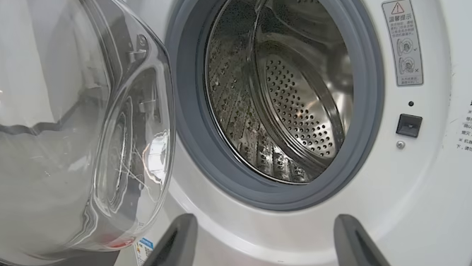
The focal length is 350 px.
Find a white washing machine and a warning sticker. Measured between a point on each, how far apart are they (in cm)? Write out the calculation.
White washing machine: at (357, 29), depth ≈ 35.1 cm
Warning sticker: at (398, 8), depth ≈ 32.5 cm
Offset in the image plane ≈ 3.4 cm
Depth offset = 35.1 - 32.5 = 2.6 cm
Straight-line distance = √(offset in the image plane² + depth offset²) = √(3.4² + 2.6²) = 4.3 cm
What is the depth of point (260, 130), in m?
0.794
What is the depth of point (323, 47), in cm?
70.7
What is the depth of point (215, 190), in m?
0.563
